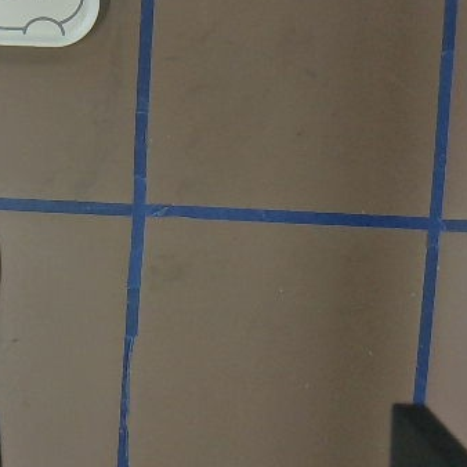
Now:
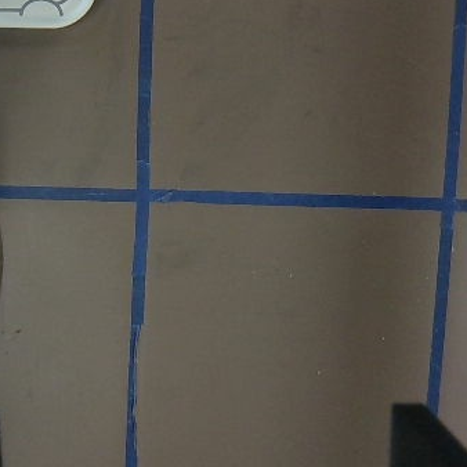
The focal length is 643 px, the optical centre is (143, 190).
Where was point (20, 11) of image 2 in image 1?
[23, 30]
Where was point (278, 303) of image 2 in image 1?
[268, 317]
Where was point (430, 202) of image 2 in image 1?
[417, 221]
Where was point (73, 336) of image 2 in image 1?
[69, 346]
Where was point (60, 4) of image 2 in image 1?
[62, 24]
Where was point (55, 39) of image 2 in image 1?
[57, 57]
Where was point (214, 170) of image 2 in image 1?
[209, 187]
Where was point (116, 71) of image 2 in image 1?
[115, 89]
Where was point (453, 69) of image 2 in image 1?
[441, 94]
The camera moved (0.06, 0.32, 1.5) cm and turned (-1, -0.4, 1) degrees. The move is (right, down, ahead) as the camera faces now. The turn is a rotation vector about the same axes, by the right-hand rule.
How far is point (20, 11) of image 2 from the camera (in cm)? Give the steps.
Match in image 1: (23, 30)
Lens distortion: small
With the camera's turn undone = (23, 30) rotated by (1, 0.4, -1) degrees = (24, 20)
Parallax in y = 20 − 11 = 9 px, too small to triangulate
Estimated depth ≈ 48.0 cm
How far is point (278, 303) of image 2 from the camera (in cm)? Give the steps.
Match in image 1: (268, 317)
Lens distortion: small
With the camera's turn undone = (268, 317) rotated by (1, 0.4, -1) degrees = (274, 303)
Parallax in x = 274 − 278 = -4 px, too small to triangulate
Estimated depth ≈ 50.5 cm
